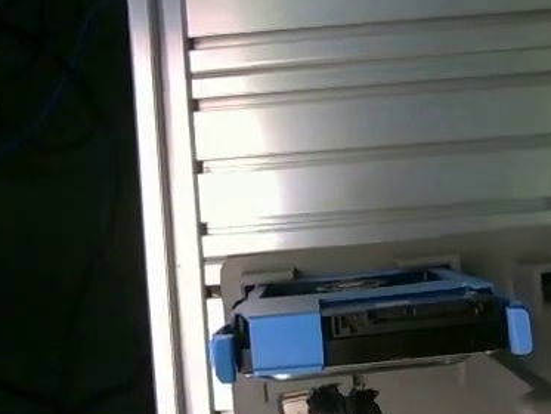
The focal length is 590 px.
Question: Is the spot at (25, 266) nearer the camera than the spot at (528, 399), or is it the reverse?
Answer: The spot at (528, 399)

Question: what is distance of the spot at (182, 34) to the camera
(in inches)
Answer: 14.9 in

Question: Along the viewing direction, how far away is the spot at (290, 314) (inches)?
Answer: 8.4 in

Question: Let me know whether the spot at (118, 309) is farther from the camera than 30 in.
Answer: Yes

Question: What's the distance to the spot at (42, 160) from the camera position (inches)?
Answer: 48.1 in

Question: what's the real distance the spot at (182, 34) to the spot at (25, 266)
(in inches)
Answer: 38.6 in

